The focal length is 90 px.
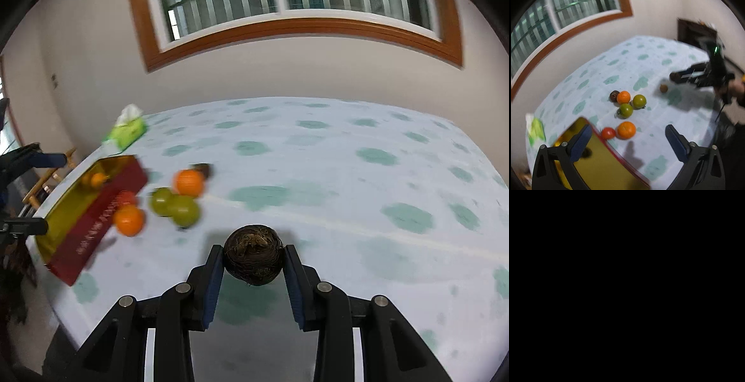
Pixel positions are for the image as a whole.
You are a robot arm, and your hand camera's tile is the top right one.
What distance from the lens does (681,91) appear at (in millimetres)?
252

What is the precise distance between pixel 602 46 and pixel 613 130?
0.789 meters

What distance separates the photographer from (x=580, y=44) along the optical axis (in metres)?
0.573

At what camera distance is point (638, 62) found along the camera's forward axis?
39.2 cm

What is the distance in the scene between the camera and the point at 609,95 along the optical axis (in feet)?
0.918

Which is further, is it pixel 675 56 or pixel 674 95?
pixel 675 56

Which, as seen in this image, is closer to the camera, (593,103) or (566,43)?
(593,103)

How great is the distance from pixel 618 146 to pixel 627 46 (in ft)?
1.924

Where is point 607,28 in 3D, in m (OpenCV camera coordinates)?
(-0.197, -0.657, 0.638)

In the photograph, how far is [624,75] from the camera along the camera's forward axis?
13.67 inches

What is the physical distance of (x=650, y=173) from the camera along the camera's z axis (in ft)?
0.468

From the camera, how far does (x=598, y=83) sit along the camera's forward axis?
352 millimetres

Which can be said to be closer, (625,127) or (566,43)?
(625,127)

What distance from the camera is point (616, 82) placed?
0.331 metres

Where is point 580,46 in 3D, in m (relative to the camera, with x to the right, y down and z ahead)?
(-0.404, -0.441, 0.581)

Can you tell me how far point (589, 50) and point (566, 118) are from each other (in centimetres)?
63.9

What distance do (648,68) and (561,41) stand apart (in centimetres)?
68.6
